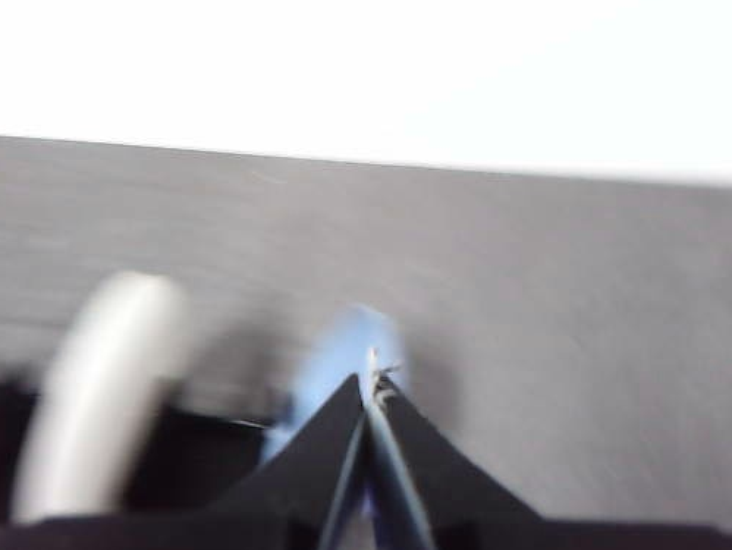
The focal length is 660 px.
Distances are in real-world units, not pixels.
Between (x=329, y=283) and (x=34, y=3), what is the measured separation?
0.476m

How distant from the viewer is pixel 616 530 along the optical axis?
58 millimetres

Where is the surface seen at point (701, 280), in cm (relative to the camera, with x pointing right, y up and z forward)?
(34.5, -0.6, 68.1)

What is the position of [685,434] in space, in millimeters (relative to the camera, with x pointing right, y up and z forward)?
(270, -135, 563)

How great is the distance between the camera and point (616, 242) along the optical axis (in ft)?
2.376

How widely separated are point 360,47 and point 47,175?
426 mm

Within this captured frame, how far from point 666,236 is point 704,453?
0.265 m

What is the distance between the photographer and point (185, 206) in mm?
788

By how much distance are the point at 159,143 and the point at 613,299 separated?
0.601 metres

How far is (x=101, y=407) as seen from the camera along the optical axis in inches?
15.26

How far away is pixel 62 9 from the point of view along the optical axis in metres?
0.763

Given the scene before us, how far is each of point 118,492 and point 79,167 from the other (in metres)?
0.509

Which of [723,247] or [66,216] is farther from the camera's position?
[66,216]

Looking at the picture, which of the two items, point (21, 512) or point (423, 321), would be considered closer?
point (21, 512)

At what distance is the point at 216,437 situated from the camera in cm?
56.9

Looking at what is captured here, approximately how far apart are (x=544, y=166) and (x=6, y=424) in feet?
2.071

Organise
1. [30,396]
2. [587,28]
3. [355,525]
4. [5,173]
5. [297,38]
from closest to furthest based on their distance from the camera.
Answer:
1. [355,525]
2. [30,396]
3. [587,28]
4. [297,38]
5. [5,173]

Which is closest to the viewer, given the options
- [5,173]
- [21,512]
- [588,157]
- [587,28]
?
[21,512]

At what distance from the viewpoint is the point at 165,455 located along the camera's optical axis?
55.6 cm

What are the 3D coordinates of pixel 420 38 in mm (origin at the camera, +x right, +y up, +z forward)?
(59, 256, 712)

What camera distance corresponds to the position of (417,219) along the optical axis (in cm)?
76.0

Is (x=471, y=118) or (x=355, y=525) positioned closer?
(x=355, y=525)

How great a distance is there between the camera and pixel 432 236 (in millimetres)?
739
